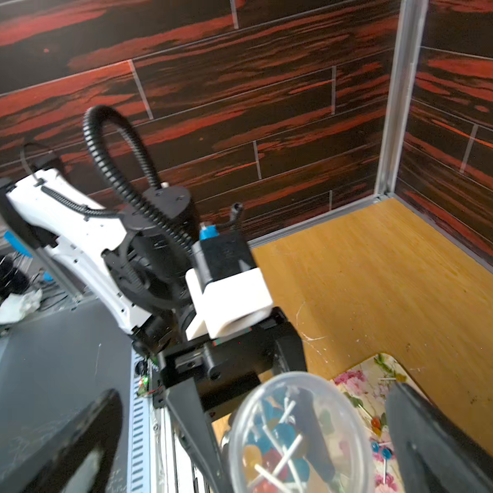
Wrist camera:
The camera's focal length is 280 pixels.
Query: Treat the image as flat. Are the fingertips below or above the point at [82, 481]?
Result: above
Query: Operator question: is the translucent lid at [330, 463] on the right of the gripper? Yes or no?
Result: yes
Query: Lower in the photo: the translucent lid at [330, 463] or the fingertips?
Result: the translucent lid at [330, 463]
